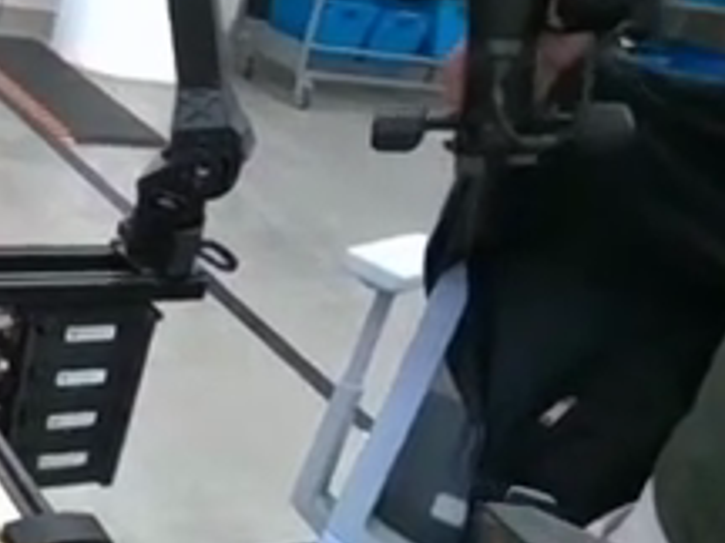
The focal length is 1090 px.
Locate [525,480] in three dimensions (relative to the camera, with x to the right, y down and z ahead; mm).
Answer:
(170, 230, 1236)

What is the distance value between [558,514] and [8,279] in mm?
669

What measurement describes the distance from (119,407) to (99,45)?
4295 mm

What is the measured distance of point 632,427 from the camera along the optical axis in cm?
117.7

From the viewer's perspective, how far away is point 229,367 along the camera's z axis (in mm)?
2872

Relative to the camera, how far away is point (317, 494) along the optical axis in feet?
5.019

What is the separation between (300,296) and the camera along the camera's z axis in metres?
3.447

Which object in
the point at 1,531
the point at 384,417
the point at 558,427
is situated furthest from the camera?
the point at 384,417

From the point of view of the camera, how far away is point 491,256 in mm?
1203

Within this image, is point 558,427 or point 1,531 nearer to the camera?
point 1,531

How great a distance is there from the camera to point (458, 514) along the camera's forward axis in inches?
52.46

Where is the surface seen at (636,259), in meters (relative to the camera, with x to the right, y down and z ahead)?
(0.248, -0.008, 1.112)

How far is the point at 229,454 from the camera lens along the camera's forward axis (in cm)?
247.9

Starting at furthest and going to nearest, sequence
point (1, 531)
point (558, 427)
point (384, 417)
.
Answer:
1. point (384, 417)
2. point (558, 427)
3. point (1, 531)

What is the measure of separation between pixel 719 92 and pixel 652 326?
8.97 inches

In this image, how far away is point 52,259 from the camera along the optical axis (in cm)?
88.3

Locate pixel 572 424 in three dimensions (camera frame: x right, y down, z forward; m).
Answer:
(0.210, 0.161, 1.199)

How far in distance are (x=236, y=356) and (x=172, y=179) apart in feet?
6.813

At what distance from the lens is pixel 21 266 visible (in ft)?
2.830

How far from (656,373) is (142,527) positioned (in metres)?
1.266

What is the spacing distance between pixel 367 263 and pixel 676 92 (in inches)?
19.67
